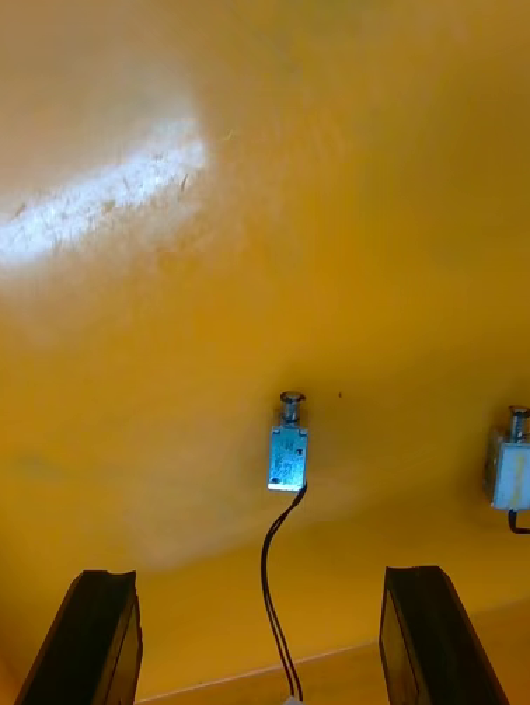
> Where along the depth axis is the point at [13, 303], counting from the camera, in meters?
0.152 meters.
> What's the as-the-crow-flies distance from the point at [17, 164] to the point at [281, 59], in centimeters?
7.2 centimeters.
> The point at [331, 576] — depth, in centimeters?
17.8 centimeters.
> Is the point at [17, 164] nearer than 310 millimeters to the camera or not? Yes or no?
Yes.
